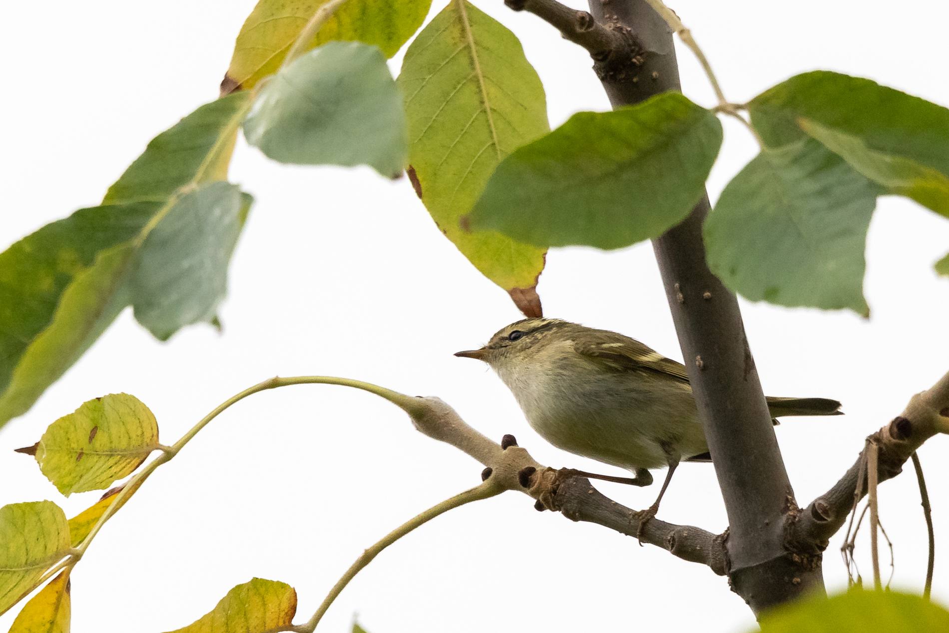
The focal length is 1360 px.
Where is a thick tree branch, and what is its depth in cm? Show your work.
Position in the image: (563, 488)
Edges: (412, 414), (725, 567)
Size in the image = √((725 − 412)² + (567 − 414)²) = 348 px
Actual size ≈ 10.4 cm
Depth = focal length × actual size / size in the image = 1360 × 10.4 / 348 = 40.6 cm
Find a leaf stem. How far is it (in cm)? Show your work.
Position in the image: (180, 444)
Edges: (74, 555), (416, 398)
Size in the image = √((416 − 74)² + (555 − 398)²) = 376 px
Actual size ≈ 10.0 cm
Depth = focal length × actual size / size in the image = 1360 × 10.0 / 376 = 36.2 cm
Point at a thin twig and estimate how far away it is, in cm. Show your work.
Position in the image: (928, 525)
Edges: (915, 453), (928, 599)
Size in the image = √((928 − 915)² + (599 − 453)²) = 147 px
Actual size ≈ 3.6 cm
Depth = focal length × actual size / size in the image = 1360 × 3.6 / 147 = 33.3 cm
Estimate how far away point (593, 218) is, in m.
0.25
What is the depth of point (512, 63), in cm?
35.3
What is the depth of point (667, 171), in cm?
25.7
